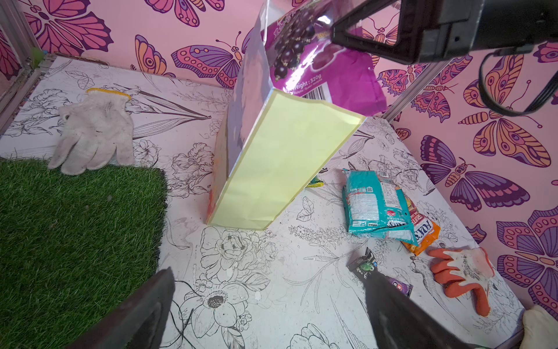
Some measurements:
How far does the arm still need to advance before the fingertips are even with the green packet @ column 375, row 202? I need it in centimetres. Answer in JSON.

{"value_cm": 30.5}

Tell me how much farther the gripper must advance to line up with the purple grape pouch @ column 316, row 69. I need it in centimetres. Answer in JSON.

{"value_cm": 15.8}

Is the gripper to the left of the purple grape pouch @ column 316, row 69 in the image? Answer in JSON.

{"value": true}

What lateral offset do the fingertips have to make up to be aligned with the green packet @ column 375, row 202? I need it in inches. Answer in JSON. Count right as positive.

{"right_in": 9.9}

